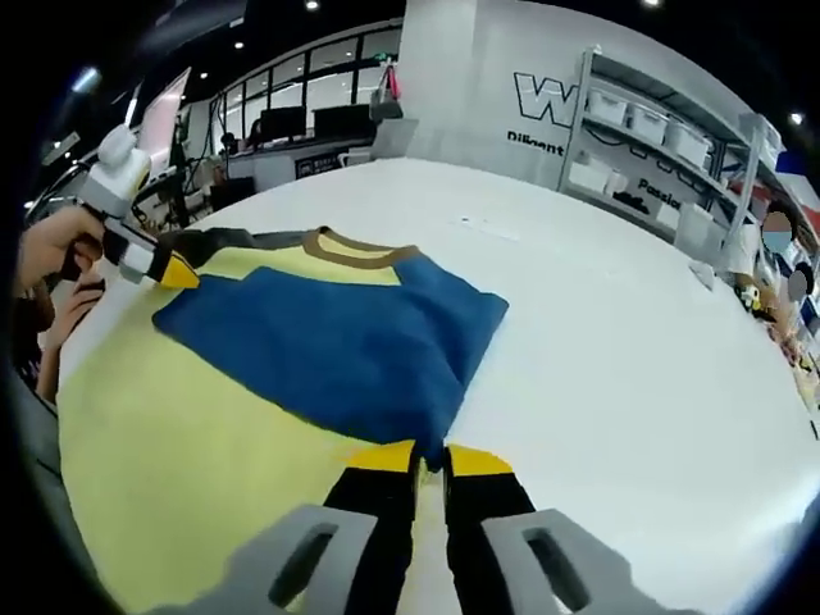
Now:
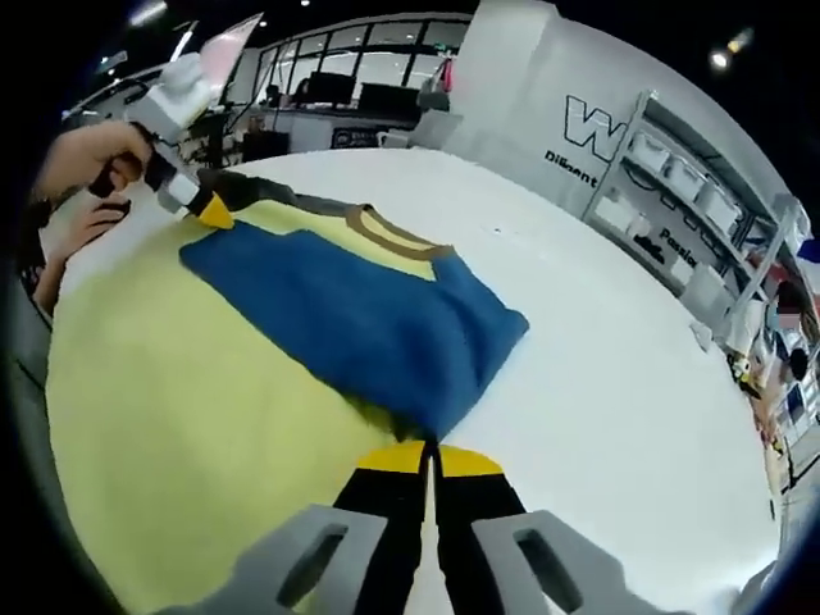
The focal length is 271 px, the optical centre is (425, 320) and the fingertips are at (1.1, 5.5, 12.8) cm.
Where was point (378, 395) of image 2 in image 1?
[357, 417]
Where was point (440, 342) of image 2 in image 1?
[412, 346]
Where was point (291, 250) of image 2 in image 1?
[252, 291]
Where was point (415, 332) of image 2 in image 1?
[386, 342]
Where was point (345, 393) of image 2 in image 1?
[324, 426]
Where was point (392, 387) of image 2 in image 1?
[370, 405]
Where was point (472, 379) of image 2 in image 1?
[452, 375]
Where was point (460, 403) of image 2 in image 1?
[445, 403]
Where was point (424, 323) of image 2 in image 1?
[393, 330]
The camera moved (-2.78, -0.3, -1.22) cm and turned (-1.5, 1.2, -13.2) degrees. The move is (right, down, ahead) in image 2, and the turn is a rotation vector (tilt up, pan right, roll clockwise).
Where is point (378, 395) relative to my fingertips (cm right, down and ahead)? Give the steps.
In image 1: (357, 417)
Lens distortion: too large to triangulate
Estimated depth: about 14.5 cm
Right of the camera = (x - centre x) * depth / focal length = (378 - 425) * 14.5 / 271 = -2.5 cm
Down from the camera = (y - centre y) * depth / focal length = (395 - 320) * 14.5 / 271 = 4.0 cm
From the fingertips = (right, down, depth) - fingertips = (-2.5, 4.0, 14.5) - (1.1, 5.5, 12.8) = (-3.6, -1.5, 1.7) cm
Is that point where the fingertips would close? no
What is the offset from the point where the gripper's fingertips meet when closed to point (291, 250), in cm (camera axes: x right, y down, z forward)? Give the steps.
In image 1: (252, 291)
Lens distortion: too large to triangulate
Estimated depth: about 21.2 cm
Right of the camera: about -11.8 cm
Down from the camera: about -6.2 cm
From the fingertips = (right, down, depth) - fingertips = (-11.8, -6.2, 21.2) - (1.1, 5.5, 12.8) = (-12.9, -11.7, 8.4) cm
Is that point where the fingertips would close? no
